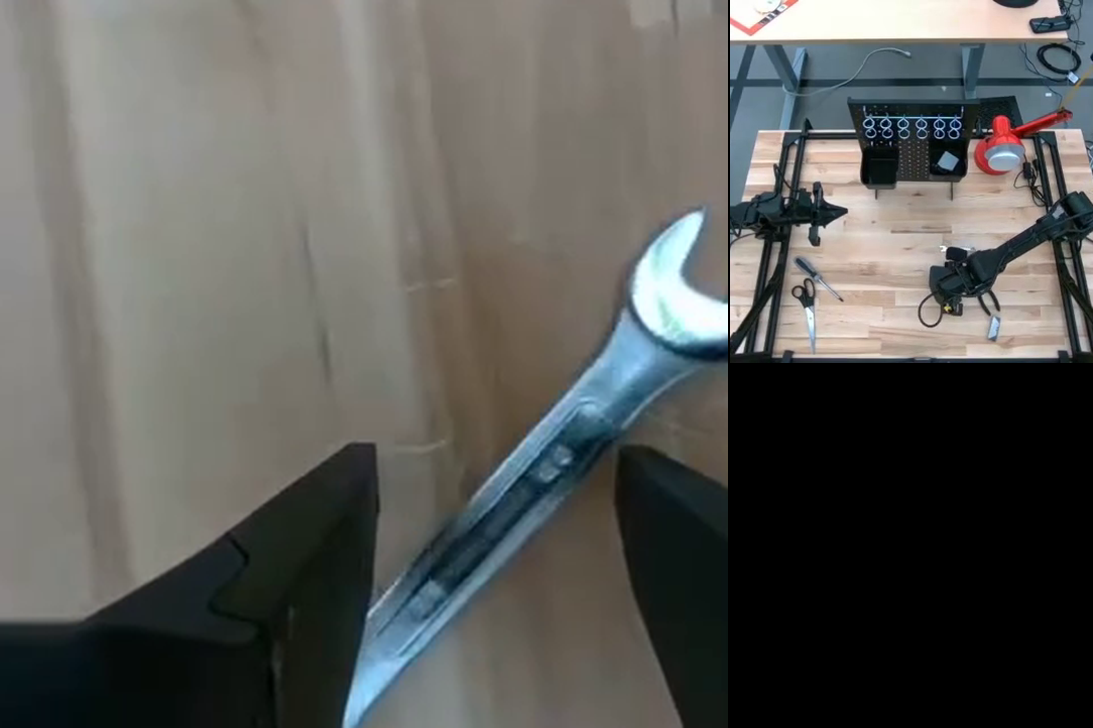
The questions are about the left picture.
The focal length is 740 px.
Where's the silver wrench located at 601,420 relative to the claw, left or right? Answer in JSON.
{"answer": "right"}
